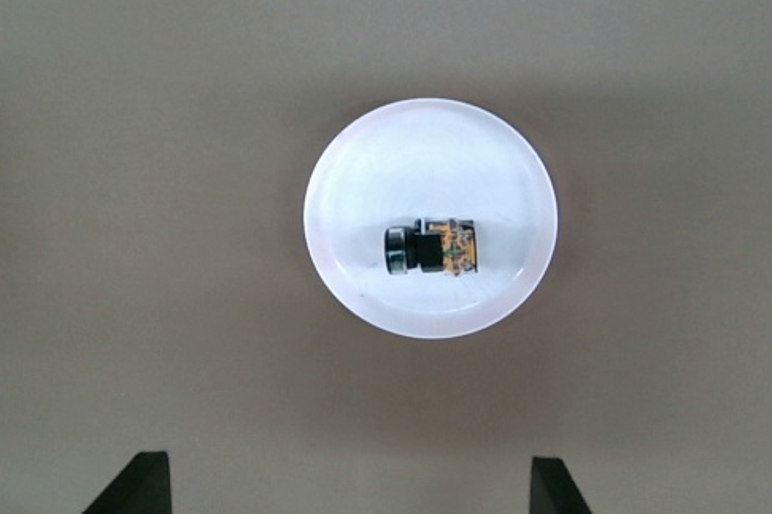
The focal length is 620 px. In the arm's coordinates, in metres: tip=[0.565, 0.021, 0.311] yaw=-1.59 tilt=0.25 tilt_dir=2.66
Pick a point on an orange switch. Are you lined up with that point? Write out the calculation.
Orange switch: pixel (432, 248)
Spot straight below the gripper: (424, 188)
Error right in the image ≈ 0.008 m
Error up in the image ≈ -0.037 m
Image right, in the arm's axes = (cos(yaw), sin(yaw)) = (cos(-1.59), sin(-1.59)) = (-0.019, -1.000)
Image up, in the arm's axes = (-sin(yaw), cos(yaw)) = (1.000, -0.019)
Move = error right * image right + error up * image up = 0.008 * (-0.019, -1.000) + (-0.037) * (1.000, -0.019) = (-0.037, -0.007) m
New position = tip + move = (0.565, 0.021) + (-0.037, -0.007) = (0.528, 0.014) m
Length of the move = sqrt((-0.037)^2 + (-0.007)^2) = 0.038 m
Lined up (within 0.02 m)? 0.038 >= 0.02, so no
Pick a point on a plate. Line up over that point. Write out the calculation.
Plate: pixel (361, 183)
Spot straight below the gripper: (424, 188)
Error right in the image ≈ -0.047 m
Error up in the image ≈ 0.003 m
Image right, in the arm's axes = (cos(yaw), sin(yaw)) = (cos(-1.59), sin(-1.59)) = (-0.019, -1.000)
Image up, in the arm's axes = (-sin(yaw), cos(yaw)) = (1.000, -0.019)
Move = error right * image right + error up * image up = -0.047 * (-0.019, -1.000) + 0.003 * (1.000, -0.019) = (0.004, 0.047) m
New position = tip + move = (0.565, 0.021) + (0.004, 0.047) = (0.569, 0.068) m
Length of the move = sqrt(0.004^2 + 0.047^2) = 0.047 m
Lined up before moving (within 0.02 m)? 0.047 >= 0.02, so no
